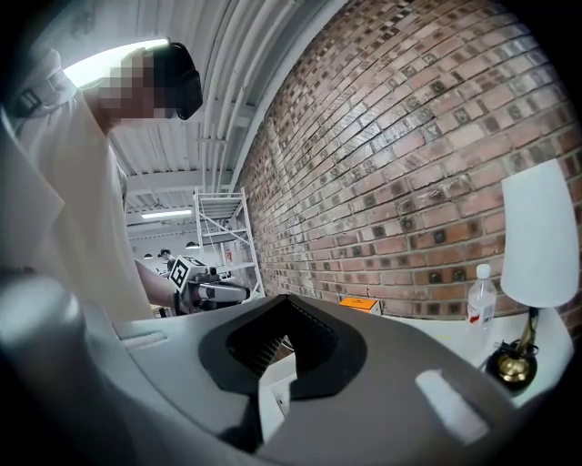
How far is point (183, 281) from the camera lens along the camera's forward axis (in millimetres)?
536

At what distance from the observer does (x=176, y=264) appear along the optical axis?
594 millimetres

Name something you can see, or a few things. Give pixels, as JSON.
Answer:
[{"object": "white-shaded lamp", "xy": [540, 237]}, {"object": "clear bottle", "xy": [478, 297]}]

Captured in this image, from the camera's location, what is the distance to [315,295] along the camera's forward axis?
862mm
